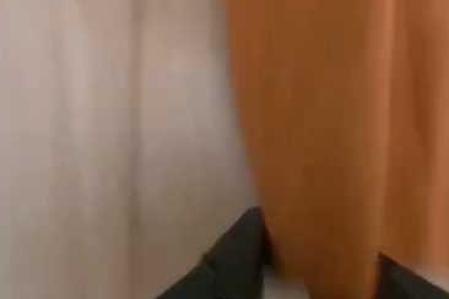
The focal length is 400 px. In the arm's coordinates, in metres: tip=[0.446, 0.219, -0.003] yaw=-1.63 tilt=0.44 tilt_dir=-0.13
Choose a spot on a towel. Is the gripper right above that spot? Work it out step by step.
Towel: pixel (325, 239)
Spot straight below the gripper: (285, 222)
Offset right in the picture ~ 0.006 m
Offset up in the picture ~ -0.002 m
Picture right, in the arm's axes = (cos(yaw), sin(yaw)) = (cos(-1.63), sin(-1.63)) = (-0.059, -0.998)
Picture up, in the arm's axes = (-sin(yaw), cos(yaw)) = (0.998, -0.059)
Move = offset right * picture right + offset up * picture up = 0.006 * (-0.059, -0.998) + (-0.002) * (0.998, -0.059) = (-0.002, -0.006) m
New position = tip + move = (0.446, 0.219) + (-0.002, -0.006) = (0.444, 0.213) m
Distance to move = sqrt((-0.002)**2 + (-0.006)**2) = 0.006 m
Lined up (within 0.02 m)? 0.006 < 0.02, so yes
